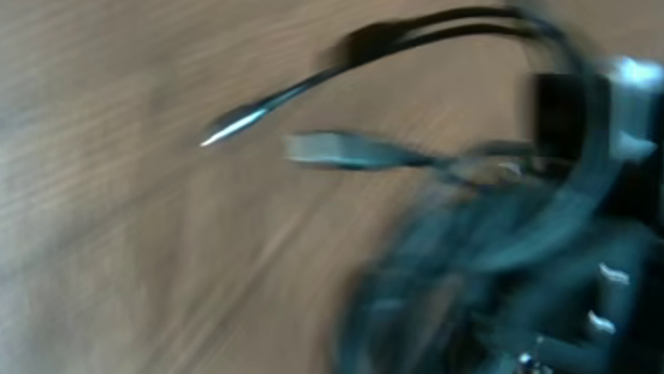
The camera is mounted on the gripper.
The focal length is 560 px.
Along the camera's depth axis, how much farther is the point at (429, 62) than the point at (353, 266) in centimeters? No need to be exact.
18 cm
Depth reading at the point at (338, 42) in centimeters? No need to be exact.
59 cm
Work out how far the point at (338, 285) is from the camera's viewpoint. In centimeters, please. No need to be exact.
52 cm
Q: distance between the point at (114, 324) and the point at (353, 266) in centimeters? No need to be exact.
25 cm
